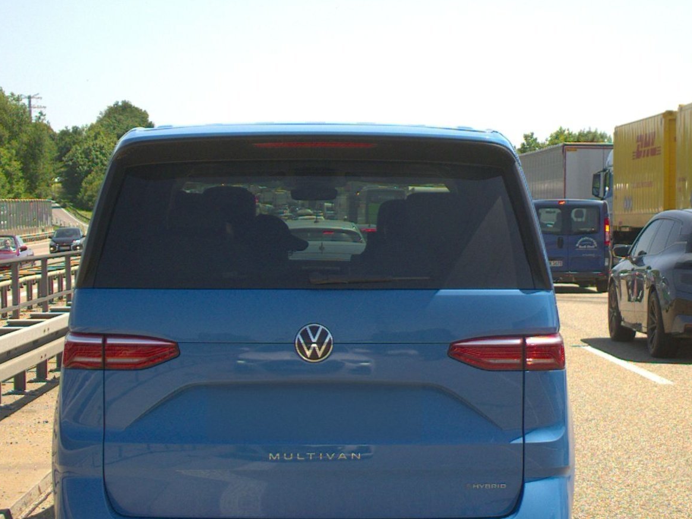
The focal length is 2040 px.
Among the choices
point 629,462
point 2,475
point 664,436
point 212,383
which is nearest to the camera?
point 212,383

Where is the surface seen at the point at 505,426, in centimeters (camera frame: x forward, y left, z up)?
(689, -54, -56)

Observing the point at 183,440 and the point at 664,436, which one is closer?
the point at 183,440

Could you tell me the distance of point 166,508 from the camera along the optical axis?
6.90 metres

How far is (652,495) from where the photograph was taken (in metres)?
11.5

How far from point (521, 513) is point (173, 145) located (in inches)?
67.8

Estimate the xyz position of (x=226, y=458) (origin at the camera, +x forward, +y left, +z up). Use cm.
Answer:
(690, 41, -67)

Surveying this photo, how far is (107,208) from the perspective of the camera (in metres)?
7.03

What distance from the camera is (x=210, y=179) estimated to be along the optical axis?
23.3 ft

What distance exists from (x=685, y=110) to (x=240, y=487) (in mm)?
40415

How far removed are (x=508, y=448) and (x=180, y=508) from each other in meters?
1.13

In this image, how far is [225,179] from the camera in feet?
23.1

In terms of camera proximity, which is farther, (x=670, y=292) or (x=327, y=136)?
(x=670, y=292)

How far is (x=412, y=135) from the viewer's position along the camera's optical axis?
742cm

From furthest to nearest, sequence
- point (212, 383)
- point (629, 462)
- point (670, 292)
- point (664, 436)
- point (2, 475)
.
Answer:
point (670, 292) > point (664, 436) > point (629, 462) > point (2, 475) > point (212, 383)

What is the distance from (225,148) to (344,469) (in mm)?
1149

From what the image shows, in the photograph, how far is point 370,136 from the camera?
7529mm

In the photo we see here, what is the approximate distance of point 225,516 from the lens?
6.87 meters

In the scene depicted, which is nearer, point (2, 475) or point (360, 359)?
point (360, 359)

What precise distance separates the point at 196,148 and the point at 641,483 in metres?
5.90

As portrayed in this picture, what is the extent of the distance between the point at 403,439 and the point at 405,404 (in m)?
0.13

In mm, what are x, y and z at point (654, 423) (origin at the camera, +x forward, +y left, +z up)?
(15651, -2372, -1250)

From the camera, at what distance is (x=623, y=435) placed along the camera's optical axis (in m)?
14.8
